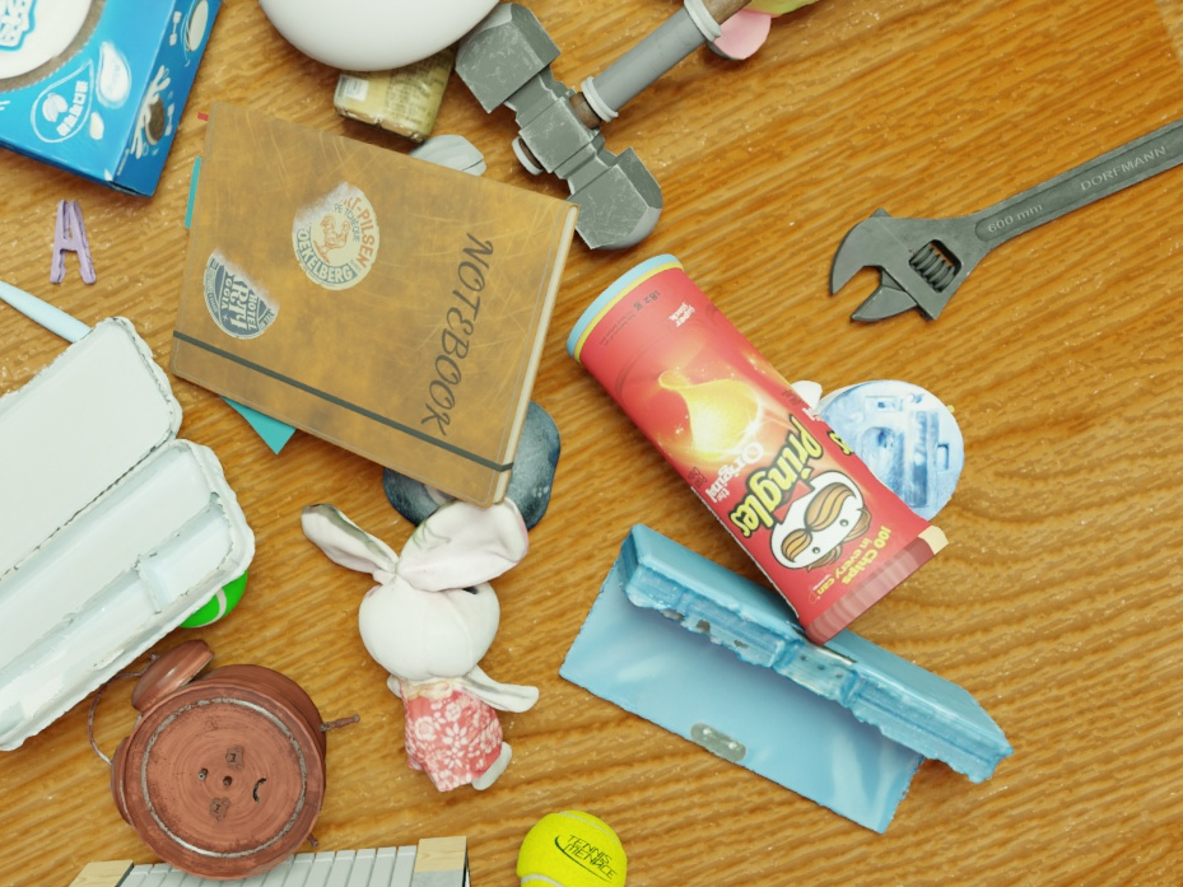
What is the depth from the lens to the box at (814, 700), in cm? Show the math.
Edges: (600, 588), (984, 780)
Actual span across the line of sight: about 25.1 cm
Apparent span = sqrt((984 - 600)^2 + (780 - 588)^2) = 429 px
Focal length: about 1170 px
Depth = focal length * actual span / apparent span = 1170 * 25.1 / 429 = 68.5 cm
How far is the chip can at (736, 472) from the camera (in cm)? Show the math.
Edges: (620, 277), (886, 595)
Actual span across the line of sight: about 22.5 cm
Apparent span = sqrt((886 - 620)^2 + (595 - 277)^2) = 415 px
Depth = focal length * actual span / apparent span = 1170 * 22.5 / 415 = 63.4 cm
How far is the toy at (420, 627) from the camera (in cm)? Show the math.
Edges: (453, 501), (453, 789)
Actual span across the line of sight: about 16.9 cm
Apparent span = 789 - 501 = 288 px
Depth = focal length * actual span / apparent span = 1170 * 16.9 / 288 = 68.7 cm
